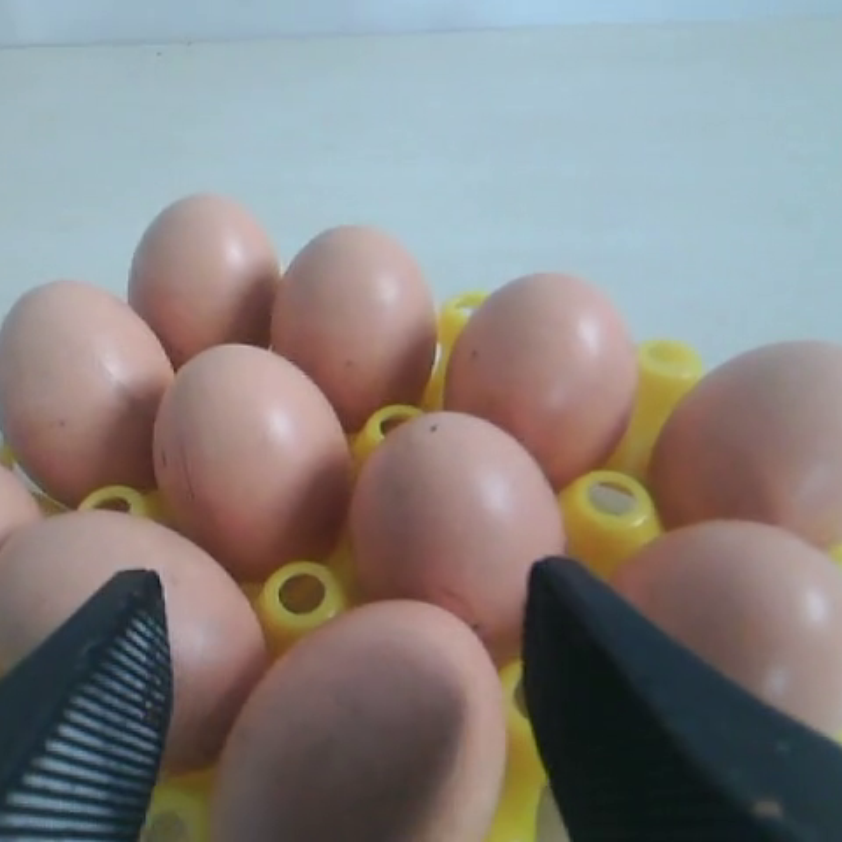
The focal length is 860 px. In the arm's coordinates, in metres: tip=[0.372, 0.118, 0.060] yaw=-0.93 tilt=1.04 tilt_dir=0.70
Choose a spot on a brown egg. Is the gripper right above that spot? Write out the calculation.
Brown egg: pixel (365, 748)
Going straight down, the gripper lands at: (352, 675)
Offset right in the image ≈ 0.002 m
Offset up in the image ≈ -0.010 m
Image right, in the arm's axes = (cos(yaw), sin(yaw)) = (cos(-0.93), sin(-0.93)) = (0.598, -0.802)
Image up, in the arm's axes = (-sin(yaw), cos(yaw)) = (0.802, 0.598)
Move = offset right · image right + offset up · image up = 0.002 · (0.598, -0.802) + (-0.010) · (0.802, 0.598) = (-0.007, -0.008) m
Target = tip + move = (0.372, 0.118) + (-0.007, -0.008) = (0.365, 0.110) m
Length of the move = √((-0.007)² + (-0.008)²) = 0.011 m
Lined up (within 0.02 m)? 0.011 < 0.02, so yes
